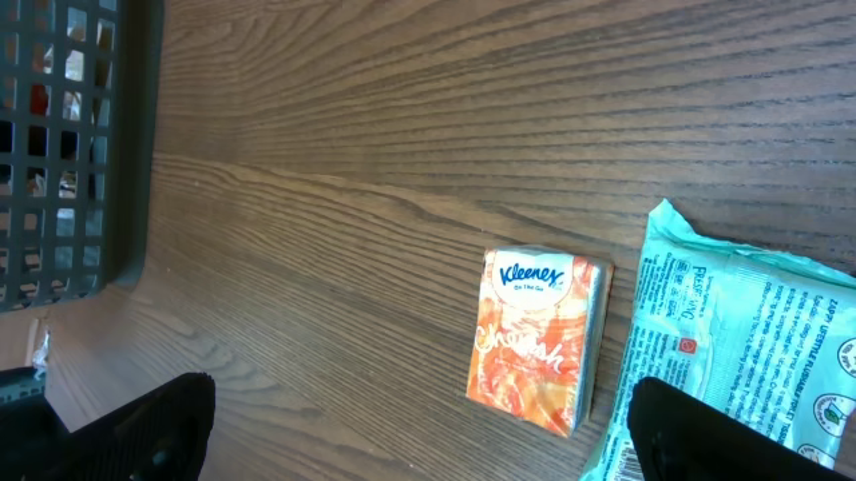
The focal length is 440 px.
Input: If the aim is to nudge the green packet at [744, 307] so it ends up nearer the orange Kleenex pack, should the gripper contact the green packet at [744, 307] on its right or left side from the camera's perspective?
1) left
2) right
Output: 2
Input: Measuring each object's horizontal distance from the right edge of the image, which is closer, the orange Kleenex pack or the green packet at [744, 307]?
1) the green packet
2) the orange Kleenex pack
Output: 1
